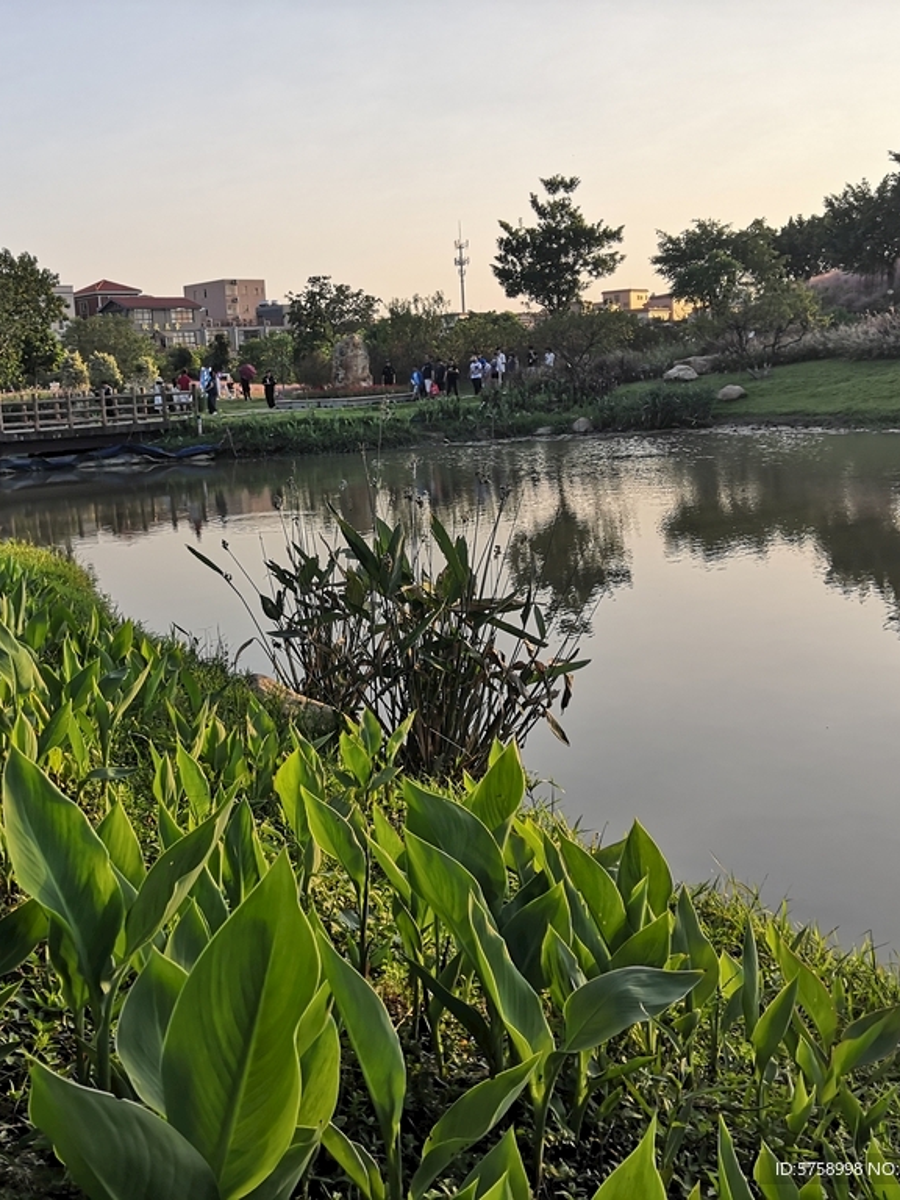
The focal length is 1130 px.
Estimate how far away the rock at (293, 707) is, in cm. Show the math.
Opposite edges: (253, 673), (330, 732)
Physical size: about 34.2 cm
Size in the image = sqrt((330 - 253)^2 + (732 - 673)^2) = 97 px
Distance from the camera = focal length * physical size / size in the image = 1130 * 34.2 / 97 = 398.4 cm
